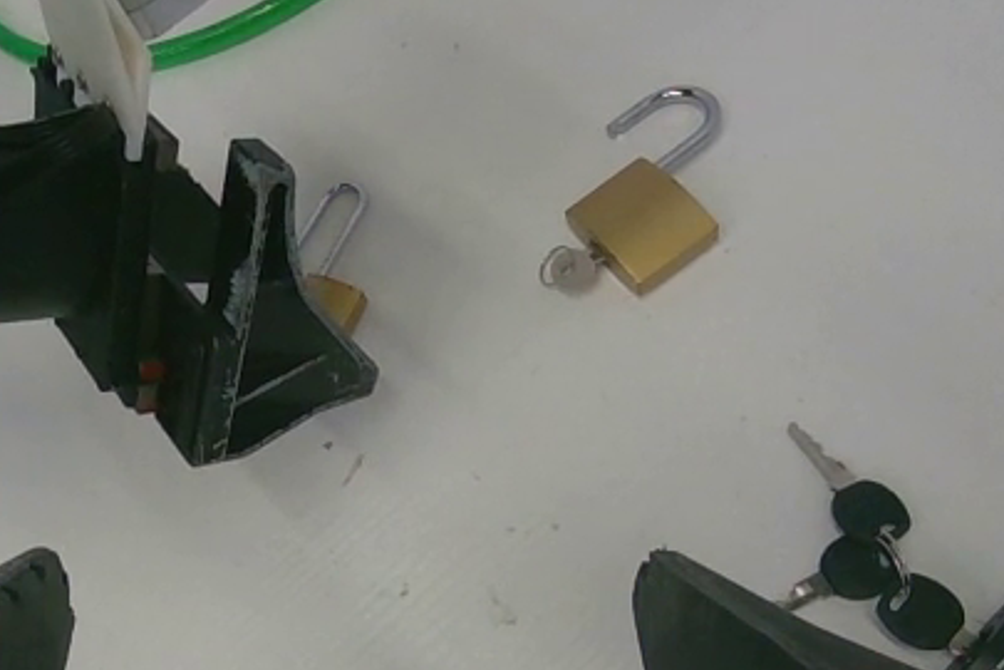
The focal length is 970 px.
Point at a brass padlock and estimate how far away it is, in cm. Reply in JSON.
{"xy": [643, 227], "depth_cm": 38.0}
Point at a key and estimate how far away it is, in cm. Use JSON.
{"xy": [868, 512], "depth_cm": 32.6}
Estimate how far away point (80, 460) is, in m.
0.442
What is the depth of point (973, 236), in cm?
35.7
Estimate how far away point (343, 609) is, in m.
0.379
